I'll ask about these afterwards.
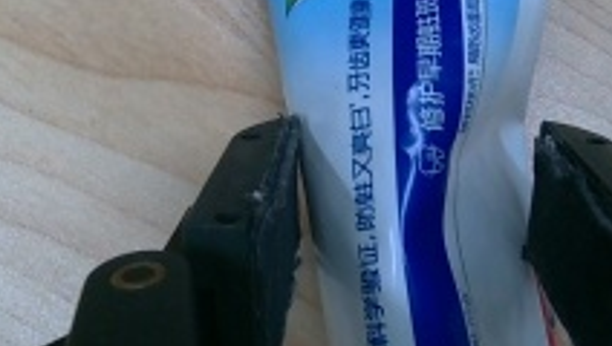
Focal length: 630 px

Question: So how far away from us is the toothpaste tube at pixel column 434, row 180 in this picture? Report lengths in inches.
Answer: 3.8

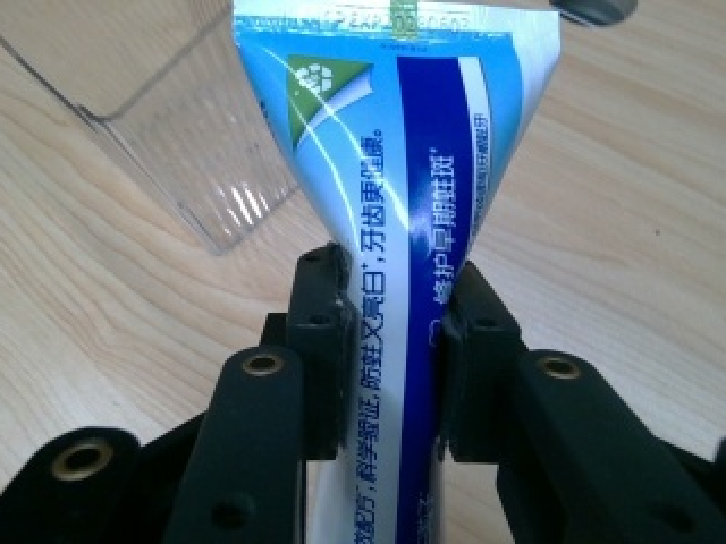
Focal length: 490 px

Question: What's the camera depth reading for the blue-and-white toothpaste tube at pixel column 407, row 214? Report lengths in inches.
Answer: 3.1

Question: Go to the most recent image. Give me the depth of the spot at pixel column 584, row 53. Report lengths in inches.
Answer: 10.9

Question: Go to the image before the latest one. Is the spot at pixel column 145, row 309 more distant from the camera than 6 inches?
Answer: No.

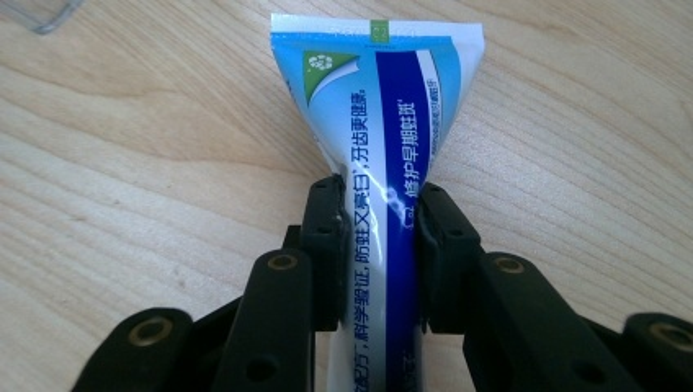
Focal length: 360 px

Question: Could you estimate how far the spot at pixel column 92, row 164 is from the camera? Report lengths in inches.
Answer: 4.8

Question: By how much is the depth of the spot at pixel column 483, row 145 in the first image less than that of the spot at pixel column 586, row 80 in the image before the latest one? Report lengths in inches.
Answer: 7.2

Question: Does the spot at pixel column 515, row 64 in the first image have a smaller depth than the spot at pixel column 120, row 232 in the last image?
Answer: Yes.

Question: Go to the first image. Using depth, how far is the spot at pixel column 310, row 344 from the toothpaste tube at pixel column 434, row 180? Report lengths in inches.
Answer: 1.7

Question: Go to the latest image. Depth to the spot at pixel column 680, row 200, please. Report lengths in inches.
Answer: 4.8

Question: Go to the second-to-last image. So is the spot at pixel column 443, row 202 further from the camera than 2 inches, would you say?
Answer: Yes.

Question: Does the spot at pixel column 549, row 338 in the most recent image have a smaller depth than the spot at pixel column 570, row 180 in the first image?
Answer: Yes.

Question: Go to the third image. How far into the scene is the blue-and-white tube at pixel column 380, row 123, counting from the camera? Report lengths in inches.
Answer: 3.3

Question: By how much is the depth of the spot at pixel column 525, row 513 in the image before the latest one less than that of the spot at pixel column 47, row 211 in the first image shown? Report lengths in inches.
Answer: 2.0

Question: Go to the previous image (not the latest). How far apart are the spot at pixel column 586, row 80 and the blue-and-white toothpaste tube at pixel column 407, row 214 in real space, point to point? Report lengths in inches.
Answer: 9.5

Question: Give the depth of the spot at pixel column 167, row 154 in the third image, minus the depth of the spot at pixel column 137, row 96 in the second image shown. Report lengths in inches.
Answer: -0.8

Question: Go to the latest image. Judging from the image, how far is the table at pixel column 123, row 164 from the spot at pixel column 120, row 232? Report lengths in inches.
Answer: 0.9

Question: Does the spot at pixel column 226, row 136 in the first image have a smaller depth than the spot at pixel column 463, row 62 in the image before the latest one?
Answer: No.

